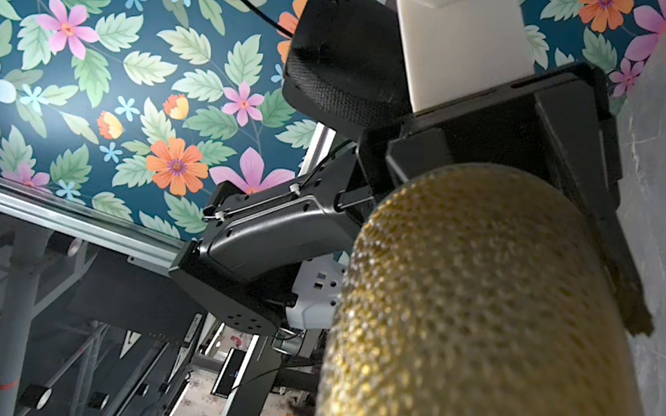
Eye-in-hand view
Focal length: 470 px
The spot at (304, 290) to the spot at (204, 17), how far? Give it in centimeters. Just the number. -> 44.3
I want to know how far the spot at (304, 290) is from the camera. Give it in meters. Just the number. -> 0.493
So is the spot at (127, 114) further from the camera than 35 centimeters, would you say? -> yes
